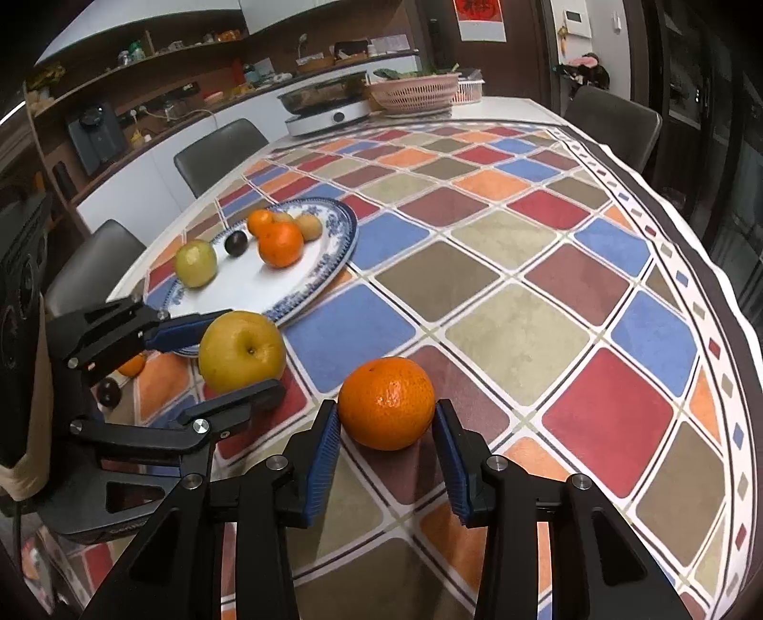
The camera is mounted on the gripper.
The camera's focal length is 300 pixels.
If the left half of the photo were blacked out, could you still see the green-yellow fruit seen at <194, 259>?
No.
In which direction, leftward or rightward from the camera, would a sideways sweep of the small orange seen at <385, 403> bring it into contact with the green-yellow fruit seen at <194, 259>?
Leftward.
